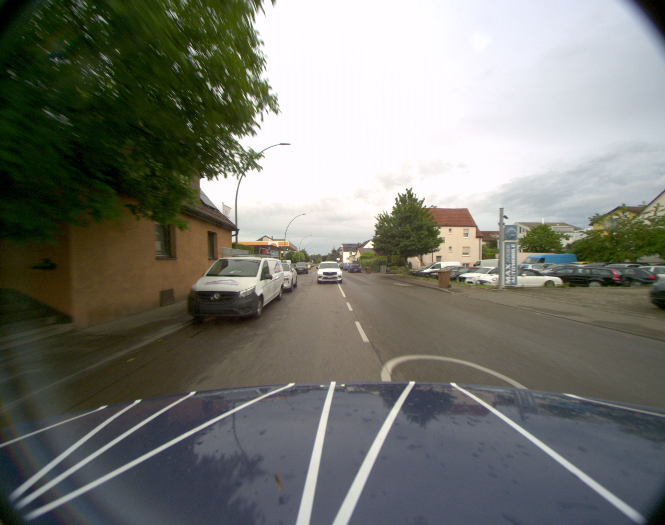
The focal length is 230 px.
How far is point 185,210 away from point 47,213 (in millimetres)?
2425

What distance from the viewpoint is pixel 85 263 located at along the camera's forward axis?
559 cm

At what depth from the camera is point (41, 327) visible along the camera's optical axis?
4928 millimetres

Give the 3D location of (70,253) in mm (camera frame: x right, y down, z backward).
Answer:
(-5935, -260, -5256)

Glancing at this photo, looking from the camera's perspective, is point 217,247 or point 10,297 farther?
point 217,247

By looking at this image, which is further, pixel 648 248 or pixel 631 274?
pixel 648 248

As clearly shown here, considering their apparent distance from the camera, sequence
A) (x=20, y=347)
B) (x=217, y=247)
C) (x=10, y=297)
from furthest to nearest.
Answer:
(x=217, y=247) > (x=10, y=297) > (x=20, y=347)

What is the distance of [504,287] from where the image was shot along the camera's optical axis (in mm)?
12984

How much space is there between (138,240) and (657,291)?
16.4m

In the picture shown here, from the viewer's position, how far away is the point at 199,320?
5.80m

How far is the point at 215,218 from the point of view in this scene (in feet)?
42.0

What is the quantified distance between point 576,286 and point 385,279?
1368cm

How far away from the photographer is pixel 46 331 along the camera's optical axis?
502cm

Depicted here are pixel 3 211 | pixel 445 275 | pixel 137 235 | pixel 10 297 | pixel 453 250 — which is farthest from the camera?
pixel 453 250

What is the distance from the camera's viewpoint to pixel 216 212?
14598 mm

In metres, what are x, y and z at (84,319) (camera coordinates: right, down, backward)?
(-5.93, 1.28, -5.55)

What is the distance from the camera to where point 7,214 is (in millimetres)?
3529

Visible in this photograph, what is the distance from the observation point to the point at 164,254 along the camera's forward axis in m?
8.89

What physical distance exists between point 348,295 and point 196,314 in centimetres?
724

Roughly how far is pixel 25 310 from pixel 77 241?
1.76m

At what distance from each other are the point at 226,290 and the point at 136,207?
3265 mm

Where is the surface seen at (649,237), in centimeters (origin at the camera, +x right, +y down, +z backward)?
(2881, -249, -2128)
